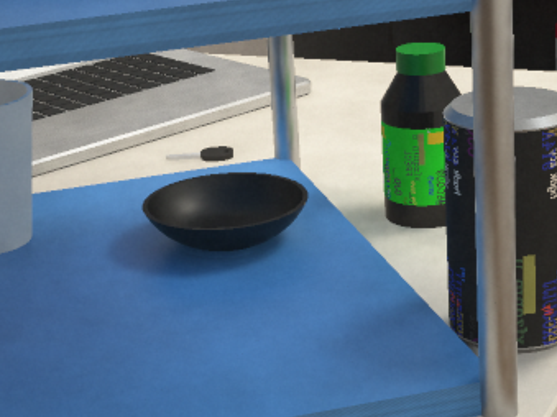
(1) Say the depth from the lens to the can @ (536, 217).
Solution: 70.6 cm
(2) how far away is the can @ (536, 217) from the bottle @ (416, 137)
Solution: 18.8 cm
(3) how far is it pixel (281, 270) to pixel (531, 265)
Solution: 15.5 cm
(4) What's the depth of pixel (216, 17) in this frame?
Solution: 58.3 cm
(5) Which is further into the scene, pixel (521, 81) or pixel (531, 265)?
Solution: Pixel (521, 81)
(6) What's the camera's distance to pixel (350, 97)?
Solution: 118.6 cm
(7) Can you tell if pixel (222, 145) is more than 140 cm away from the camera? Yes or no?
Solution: No
